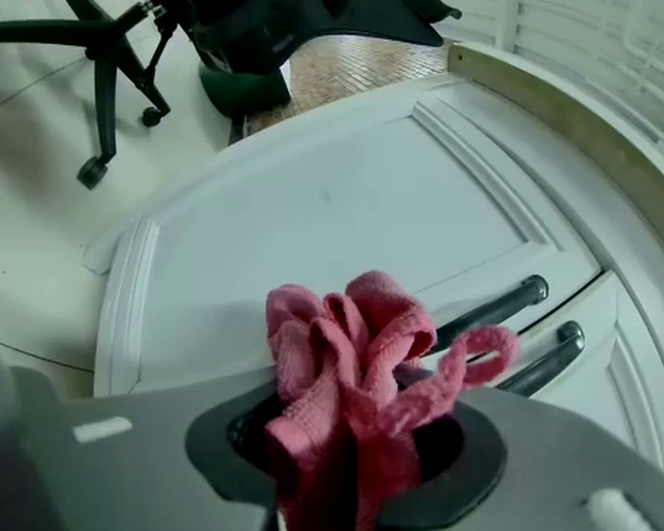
Q: Is the distance from the camera to the spot at (338, 332) smaller than the distance from the camera to the spot at (223, 110)? Yes or no?
A: Yes
Q: Which object, the spot at (152, 214) or the spot at (478, 294), has more distance to the camera?
A: The spot at (152, 214)
Q: Looking at this photo, is the spot at (496, 182) or the spot at (354, 300) farther from where the picture was taken?
A: The spot at (496, 182)
Q: Please report the distance between the lens and the spot at (294, 69).
A: 76.2 in
